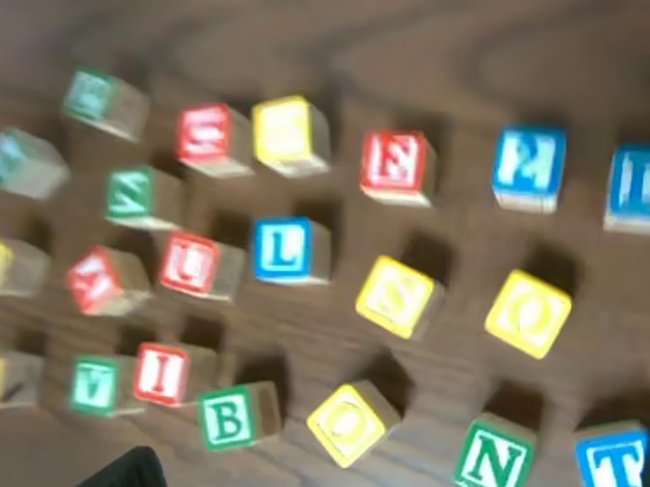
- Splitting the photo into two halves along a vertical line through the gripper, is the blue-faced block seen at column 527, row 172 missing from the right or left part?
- Left.
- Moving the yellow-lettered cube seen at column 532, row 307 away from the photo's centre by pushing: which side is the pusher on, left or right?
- Left.
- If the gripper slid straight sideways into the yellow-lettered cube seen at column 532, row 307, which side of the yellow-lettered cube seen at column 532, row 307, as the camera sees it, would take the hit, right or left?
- Left.
